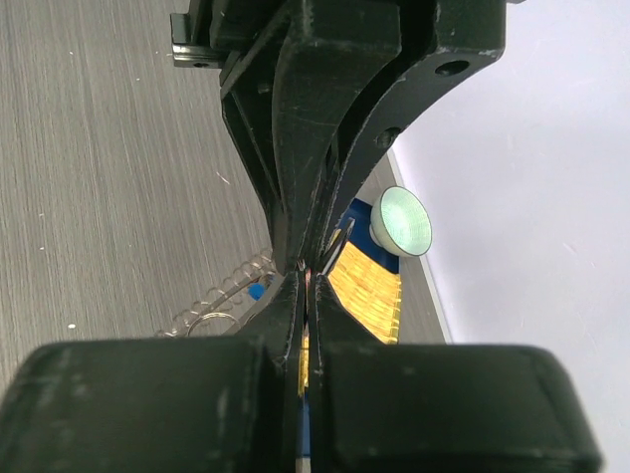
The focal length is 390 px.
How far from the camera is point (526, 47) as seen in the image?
21.23 inches

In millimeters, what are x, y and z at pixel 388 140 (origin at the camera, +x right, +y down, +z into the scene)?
(24, -31, 125)

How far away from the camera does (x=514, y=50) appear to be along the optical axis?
0.55m

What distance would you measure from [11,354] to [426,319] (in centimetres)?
53.4

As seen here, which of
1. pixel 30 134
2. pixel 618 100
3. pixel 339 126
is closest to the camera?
pixel 339 126

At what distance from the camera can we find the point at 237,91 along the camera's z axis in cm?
13.7

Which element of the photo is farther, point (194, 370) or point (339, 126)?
point (339, 126)

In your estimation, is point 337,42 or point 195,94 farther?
point 195,94

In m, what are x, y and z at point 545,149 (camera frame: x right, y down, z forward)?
(0.317, -0.119, 0.529)

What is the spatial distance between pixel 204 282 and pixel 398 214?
0.32m

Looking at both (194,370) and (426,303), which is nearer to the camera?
(194,370)

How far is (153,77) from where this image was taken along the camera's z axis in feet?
1.64

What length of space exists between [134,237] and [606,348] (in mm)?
588

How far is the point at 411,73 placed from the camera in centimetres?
9.3

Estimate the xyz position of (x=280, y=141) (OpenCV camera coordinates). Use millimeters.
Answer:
(-10, -27, 111)

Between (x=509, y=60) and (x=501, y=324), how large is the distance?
393 millimetres

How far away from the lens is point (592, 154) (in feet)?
1.59

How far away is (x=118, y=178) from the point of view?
1.424 feet

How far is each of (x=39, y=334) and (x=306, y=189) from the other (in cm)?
34.6

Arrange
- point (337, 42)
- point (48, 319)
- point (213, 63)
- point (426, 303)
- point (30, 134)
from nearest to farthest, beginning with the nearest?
point (337, 42) → point (213, 63) → point (48, 319) → point (30, 134) → point (426, 303)

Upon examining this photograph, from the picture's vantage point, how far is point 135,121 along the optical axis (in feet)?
1.53

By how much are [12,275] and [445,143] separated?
0.61 meters

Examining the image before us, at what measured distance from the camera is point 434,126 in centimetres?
67.0
